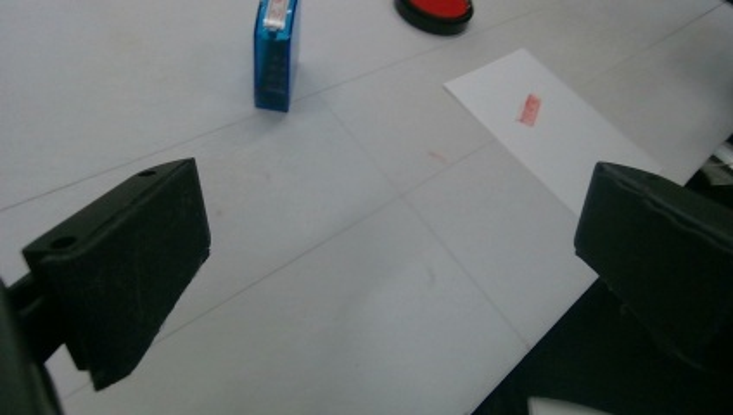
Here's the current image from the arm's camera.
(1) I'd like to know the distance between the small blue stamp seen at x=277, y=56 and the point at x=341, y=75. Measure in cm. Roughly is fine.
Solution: roughly 7 centimeters
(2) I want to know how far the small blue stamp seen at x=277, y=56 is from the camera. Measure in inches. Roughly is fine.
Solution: roughly 8 inches
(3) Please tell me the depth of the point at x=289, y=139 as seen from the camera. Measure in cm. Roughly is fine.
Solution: roughly 22 centimeters
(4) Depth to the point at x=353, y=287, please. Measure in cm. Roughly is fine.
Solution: roughly 18 centimeters
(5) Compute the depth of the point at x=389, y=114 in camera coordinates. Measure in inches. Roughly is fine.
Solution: roughly 10 inches
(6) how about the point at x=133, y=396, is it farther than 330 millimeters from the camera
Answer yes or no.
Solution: no
